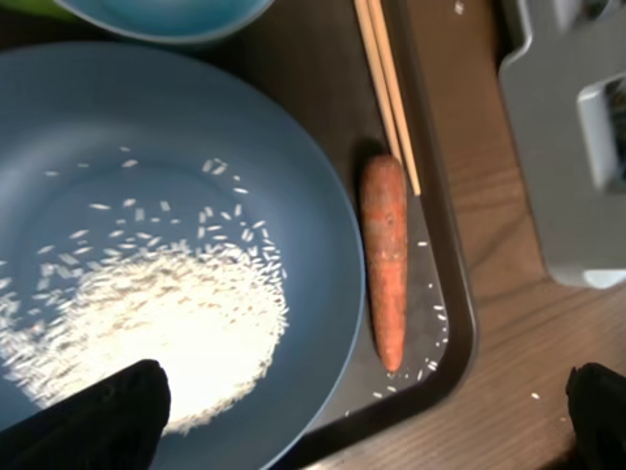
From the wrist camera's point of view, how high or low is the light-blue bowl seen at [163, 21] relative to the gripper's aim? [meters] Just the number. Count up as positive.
+0.076
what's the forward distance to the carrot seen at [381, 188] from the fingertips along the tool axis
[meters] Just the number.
0.151
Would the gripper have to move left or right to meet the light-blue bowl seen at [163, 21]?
left
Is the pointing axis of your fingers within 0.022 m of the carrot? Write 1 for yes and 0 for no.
1
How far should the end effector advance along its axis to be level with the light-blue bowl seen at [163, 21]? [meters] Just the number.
0.149
